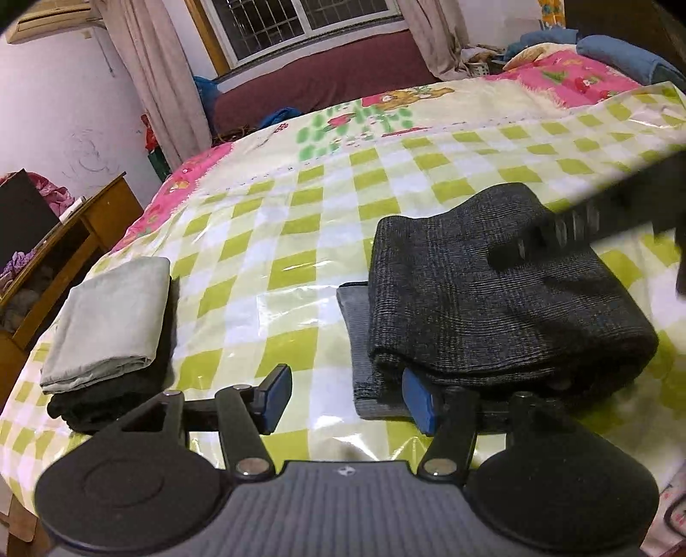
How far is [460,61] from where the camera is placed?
159.8 cm

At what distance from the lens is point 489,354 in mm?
172

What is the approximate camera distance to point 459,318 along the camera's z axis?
0.195 meters

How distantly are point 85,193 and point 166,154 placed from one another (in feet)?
2.434

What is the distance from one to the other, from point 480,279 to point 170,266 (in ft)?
1.585

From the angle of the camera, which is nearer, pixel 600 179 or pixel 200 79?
pixel 600 179

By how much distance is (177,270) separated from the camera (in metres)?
0.474

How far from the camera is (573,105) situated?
525 mm

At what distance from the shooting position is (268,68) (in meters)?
1.809

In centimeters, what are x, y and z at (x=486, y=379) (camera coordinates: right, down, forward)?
(8.0, 4.7, 16.5)

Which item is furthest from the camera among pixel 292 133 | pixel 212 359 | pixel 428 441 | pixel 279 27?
pixel 279 27

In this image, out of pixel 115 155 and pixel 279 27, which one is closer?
pixel 115 155

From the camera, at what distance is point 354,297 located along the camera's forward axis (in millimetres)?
263

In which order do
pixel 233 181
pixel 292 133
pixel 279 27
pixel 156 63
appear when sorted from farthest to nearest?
pixel 279 27
pixel 156 63
pixel 292 133
pixel 233 181

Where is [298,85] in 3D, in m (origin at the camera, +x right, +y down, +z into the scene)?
(-0.312, -1.405, 1.778)

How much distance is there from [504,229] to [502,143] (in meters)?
0.377

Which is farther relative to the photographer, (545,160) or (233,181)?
(233,181)

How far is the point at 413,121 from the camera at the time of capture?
0.670 m

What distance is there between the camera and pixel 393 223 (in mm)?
286

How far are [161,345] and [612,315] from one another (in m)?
0.428

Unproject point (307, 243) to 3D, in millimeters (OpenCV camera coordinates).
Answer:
(-46, -65, 386)

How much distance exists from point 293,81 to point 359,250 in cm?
201.2

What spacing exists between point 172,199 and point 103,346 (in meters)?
0.772
